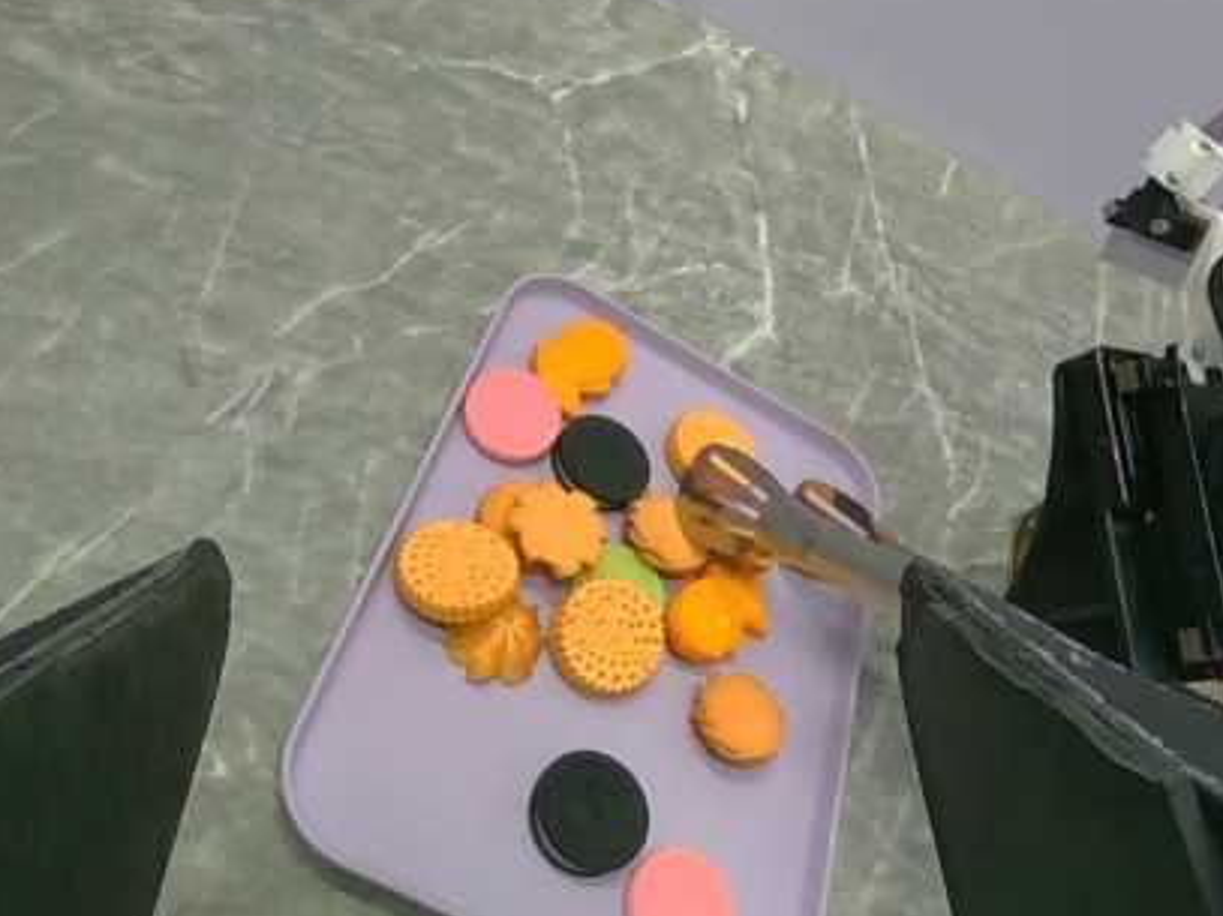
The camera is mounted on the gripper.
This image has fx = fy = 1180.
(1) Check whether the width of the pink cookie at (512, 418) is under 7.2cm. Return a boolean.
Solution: True
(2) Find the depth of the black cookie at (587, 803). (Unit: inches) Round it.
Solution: About 17in
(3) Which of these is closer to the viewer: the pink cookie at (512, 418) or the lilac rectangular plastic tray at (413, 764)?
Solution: The lilac rectangular plastic tray
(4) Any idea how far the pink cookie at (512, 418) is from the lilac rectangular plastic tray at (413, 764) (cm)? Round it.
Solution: About 16cm
